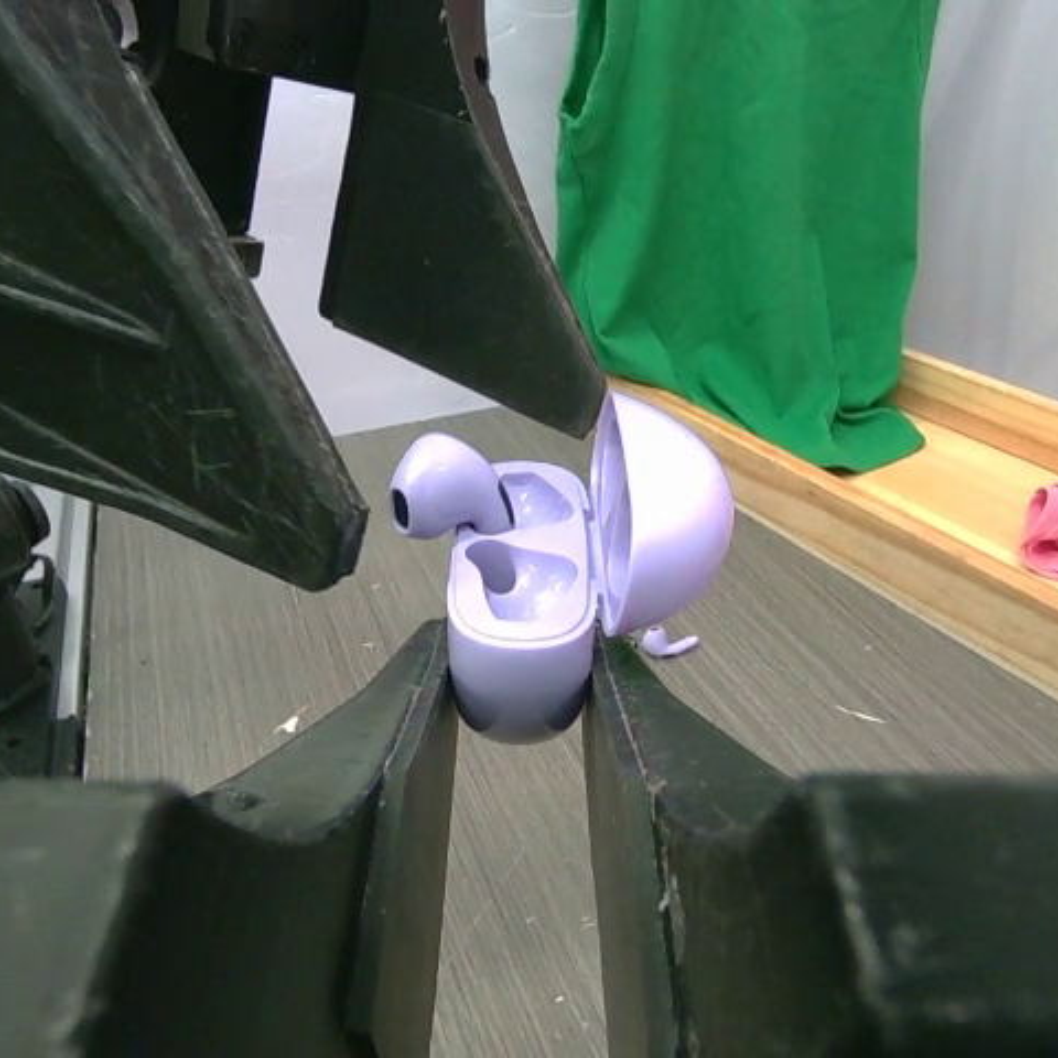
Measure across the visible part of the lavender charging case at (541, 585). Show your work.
True span ≈ 4.6 cm
Opposite edges: (452, 673), (693, 437)
Span in the image = √((693 − 452)² + (673 − 437)²) = 337 px
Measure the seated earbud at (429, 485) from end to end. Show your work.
True span ≈ 1.6 cm
Opposite edges: (390, 488), (498, 481)
Span in the image = √((498 − 390)² + (488 − 481)²) = 108 px
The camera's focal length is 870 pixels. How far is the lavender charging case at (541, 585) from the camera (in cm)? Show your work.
Distance from the camera = focal length × true span ÷ span in the image = 870 × 4.6 ÷ 337 = 11.9 cm
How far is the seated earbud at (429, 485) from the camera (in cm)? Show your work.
Distance from the camera = focal length × true span ÷ span in the image = 870 × 1.6 ÷ 108 = 12.9 cm
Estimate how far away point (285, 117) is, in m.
0.64
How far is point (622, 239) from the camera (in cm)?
62.8
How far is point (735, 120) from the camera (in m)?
0.60
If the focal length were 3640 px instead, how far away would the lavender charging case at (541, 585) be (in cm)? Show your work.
Distance from the camera = focal length × true span ÷ span in the image = 3640 × 4.6 ÷ 337 = 49.7 cm
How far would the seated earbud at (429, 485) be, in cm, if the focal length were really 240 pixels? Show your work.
Distance from the camera = focal length × true span ÷ span in the image = 240 × 1.6 ÷ 108 = 3.6 cm
